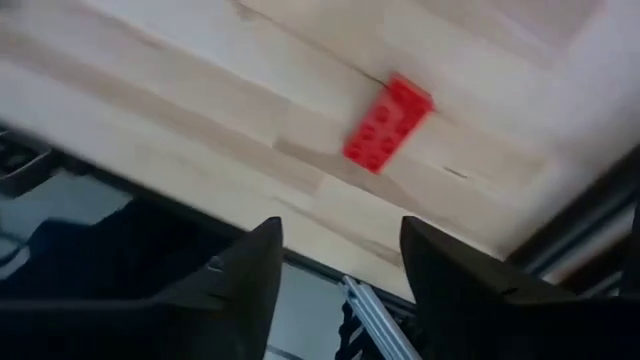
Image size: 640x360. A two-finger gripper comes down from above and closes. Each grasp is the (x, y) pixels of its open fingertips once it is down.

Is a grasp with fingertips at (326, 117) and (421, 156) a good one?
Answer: Yes

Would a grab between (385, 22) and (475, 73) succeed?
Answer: No

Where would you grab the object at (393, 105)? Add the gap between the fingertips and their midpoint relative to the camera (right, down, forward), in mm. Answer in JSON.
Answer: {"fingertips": [[352, 103], [414, 143]], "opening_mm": 54, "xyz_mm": [47, -38, 232]}

